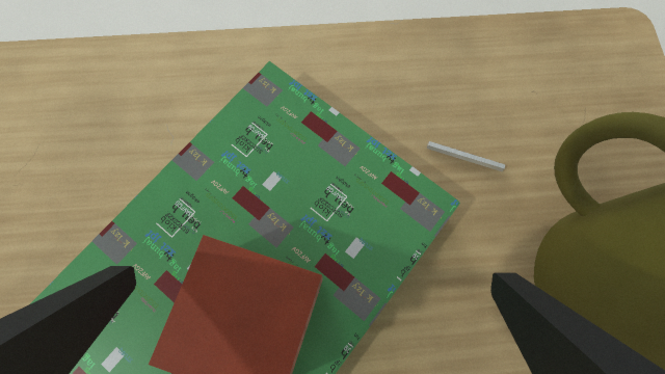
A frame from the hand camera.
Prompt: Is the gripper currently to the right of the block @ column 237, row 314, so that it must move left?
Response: Yes.

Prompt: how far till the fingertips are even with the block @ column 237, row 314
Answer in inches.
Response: Around 0.4in.

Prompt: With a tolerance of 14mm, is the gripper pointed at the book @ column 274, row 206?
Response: No.

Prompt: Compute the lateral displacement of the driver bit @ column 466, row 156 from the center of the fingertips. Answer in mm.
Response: Right: 79mm.

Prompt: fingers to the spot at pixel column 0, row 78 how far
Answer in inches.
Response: Around 9.7in.

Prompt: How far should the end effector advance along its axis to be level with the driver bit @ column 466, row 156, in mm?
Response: Around 114mm.

